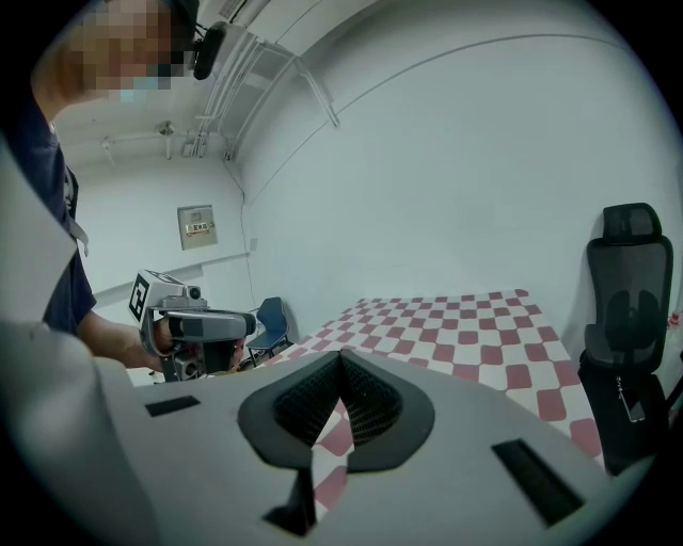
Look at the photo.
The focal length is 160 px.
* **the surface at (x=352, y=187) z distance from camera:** 38.4 in
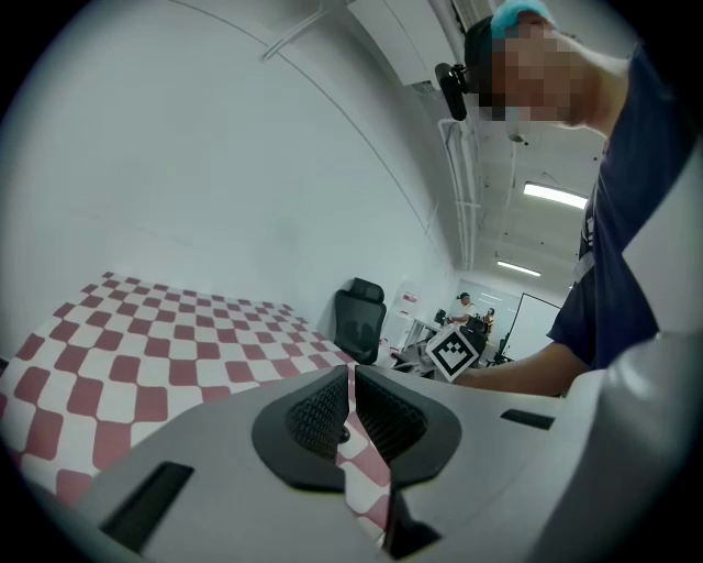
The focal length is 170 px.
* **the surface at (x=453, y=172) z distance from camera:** 63.6 in
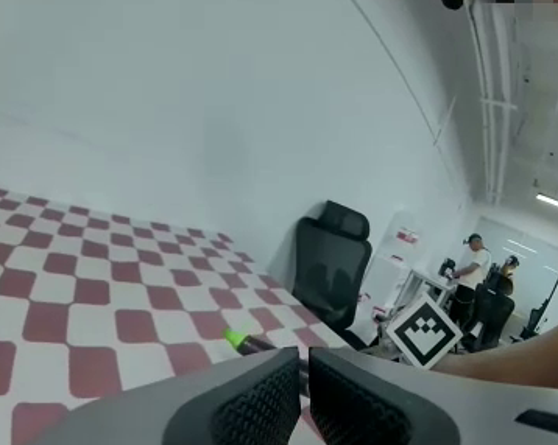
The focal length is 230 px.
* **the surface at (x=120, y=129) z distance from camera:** 25.8 in
